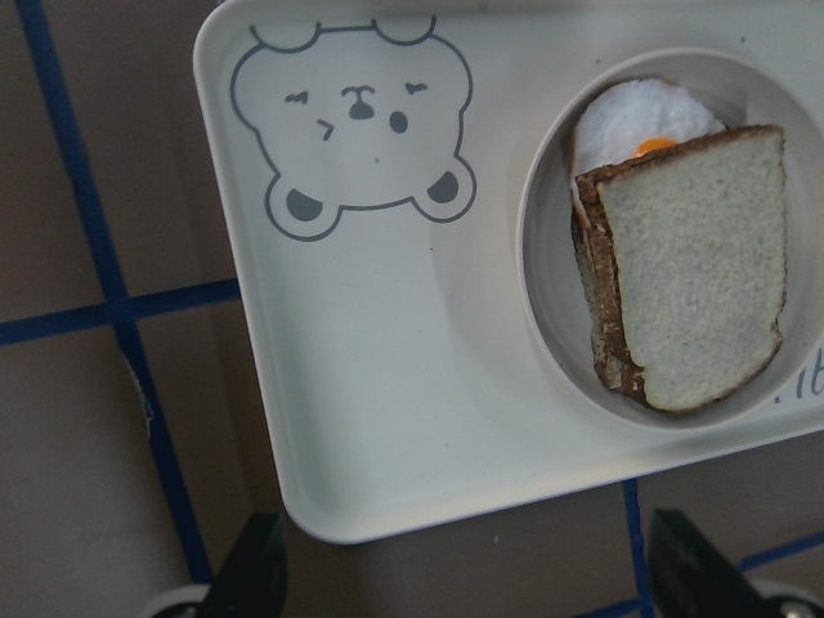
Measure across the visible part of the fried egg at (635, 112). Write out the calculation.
Physical span ~ 3.0 cm
Opposite edges: (626, 81), (645, 142)
Span in pixels = sqrt((645 - 626)**2 + (142 - 81)**2) = 64 px
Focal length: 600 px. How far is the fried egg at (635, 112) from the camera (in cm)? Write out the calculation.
Depth = focal length * physical span / span in pixels = 600 * 3.0 / 64 = 28.1 cm
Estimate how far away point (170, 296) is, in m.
0.277
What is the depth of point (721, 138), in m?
0.276
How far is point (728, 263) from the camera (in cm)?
28.5
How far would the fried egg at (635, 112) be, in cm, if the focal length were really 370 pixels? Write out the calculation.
Depth = focal length * physical span / span in pixels = 370 * 3.0 / 64 = 17.3 cm
